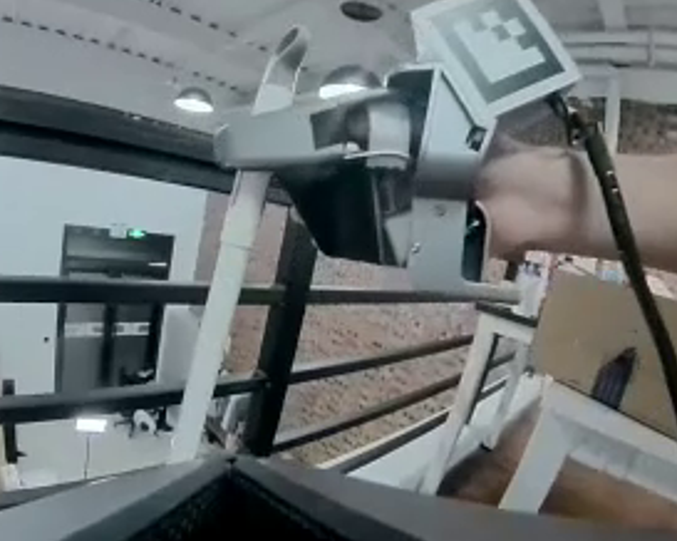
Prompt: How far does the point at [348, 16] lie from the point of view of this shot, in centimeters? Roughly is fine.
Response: approximately 258 cm

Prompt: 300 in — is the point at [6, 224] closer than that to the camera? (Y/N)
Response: Y

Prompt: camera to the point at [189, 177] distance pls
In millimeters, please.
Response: approximately 492 mm

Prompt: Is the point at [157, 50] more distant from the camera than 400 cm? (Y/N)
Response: Y

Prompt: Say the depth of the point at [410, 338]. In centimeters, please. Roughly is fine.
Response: approximately 402 cm

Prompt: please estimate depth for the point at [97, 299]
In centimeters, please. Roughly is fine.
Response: approximately 43 cm

